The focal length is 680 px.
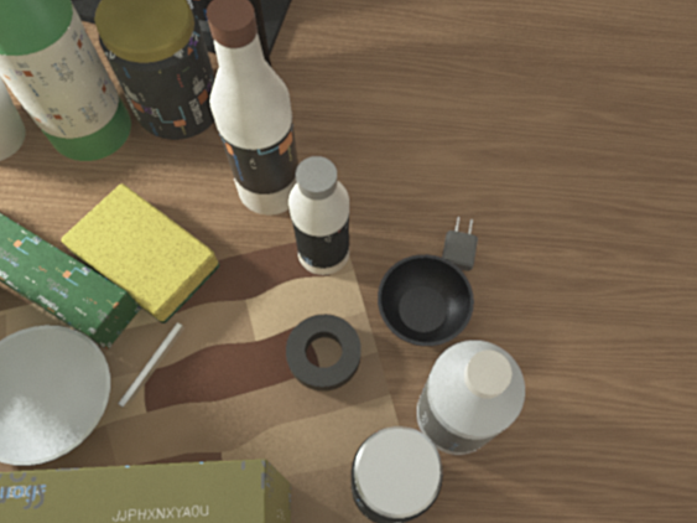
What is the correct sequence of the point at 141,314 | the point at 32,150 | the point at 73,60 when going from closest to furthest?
the point at 73,60, the point at 141,314, the point at 32,150

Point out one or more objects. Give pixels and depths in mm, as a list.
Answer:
- bowl (425, 300): 615 mm
- box (25, 263): 589 mm
- bottle (469, 397): 454 mm

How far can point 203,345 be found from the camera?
604mm

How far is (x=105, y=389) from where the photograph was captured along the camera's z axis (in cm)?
56.4

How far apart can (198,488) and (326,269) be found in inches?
10.45

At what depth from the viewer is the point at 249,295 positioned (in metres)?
0.622

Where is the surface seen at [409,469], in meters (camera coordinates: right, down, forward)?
(0.041, 0.140, 0.452)

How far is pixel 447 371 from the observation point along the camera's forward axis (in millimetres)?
473

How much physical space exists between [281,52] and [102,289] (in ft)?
1.027

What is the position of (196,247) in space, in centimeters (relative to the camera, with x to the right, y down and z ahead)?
(-13.1, -1.2, 60.7)

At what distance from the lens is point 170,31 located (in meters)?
0.575

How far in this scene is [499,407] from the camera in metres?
0.458

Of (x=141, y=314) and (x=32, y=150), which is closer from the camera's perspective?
(x=141, y=314)

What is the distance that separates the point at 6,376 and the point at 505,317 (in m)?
0.427

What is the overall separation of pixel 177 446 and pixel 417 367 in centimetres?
21.1

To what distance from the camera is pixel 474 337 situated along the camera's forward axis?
60.5cm

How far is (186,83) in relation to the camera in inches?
24.16
